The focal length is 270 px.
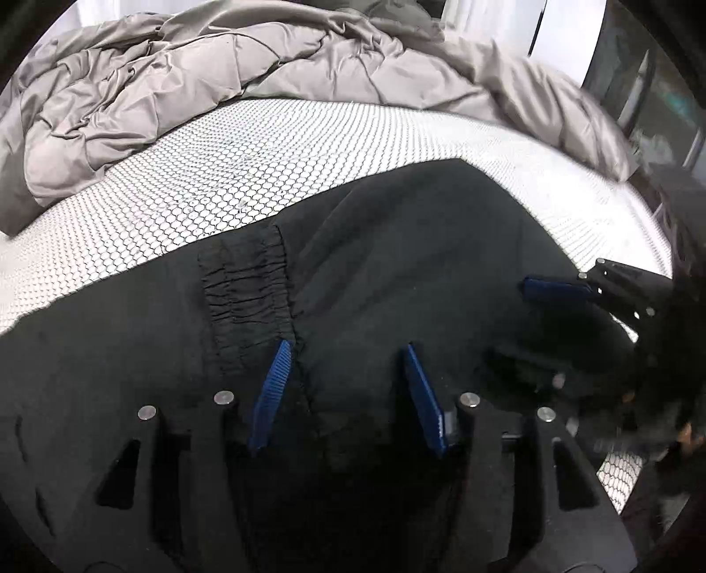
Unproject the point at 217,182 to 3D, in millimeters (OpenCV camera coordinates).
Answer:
(-127, -101, 240)

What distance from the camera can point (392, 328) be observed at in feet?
0.502

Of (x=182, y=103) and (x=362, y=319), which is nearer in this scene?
(x=362, y=319)

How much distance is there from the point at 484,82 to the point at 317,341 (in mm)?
592

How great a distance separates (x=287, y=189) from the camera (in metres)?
0.239

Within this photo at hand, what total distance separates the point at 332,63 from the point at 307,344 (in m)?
0.465

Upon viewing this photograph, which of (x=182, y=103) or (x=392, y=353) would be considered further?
(x=182, y=103)

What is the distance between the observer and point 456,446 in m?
0.067

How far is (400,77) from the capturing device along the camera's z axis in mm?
375

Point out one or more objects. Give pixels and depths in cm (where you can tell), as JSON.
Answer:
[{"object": "white honeycomb mattress", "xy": [264, 146]}, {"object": "elastic waistband", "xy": [247, 287], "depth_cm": 15.7}, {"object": "crumpled grey duvet", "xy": [220, 71], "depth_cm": 30.2}]

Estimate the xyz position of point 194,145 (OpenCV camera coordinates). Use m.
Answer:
(-0.197, -0.182, 0.286)

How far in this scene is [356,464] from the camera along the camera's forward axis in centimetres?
11.1

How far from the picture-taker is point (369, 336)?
149mm

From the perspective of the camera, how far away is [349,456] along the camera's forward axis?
0.113 metres

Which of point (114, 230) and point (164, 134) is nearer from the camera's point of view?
point (114, 230)

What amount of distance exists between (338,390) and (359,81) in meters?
0.467

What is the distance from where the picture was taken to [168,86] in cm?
27.5

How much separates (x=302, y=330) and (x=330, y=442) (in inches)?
2.47
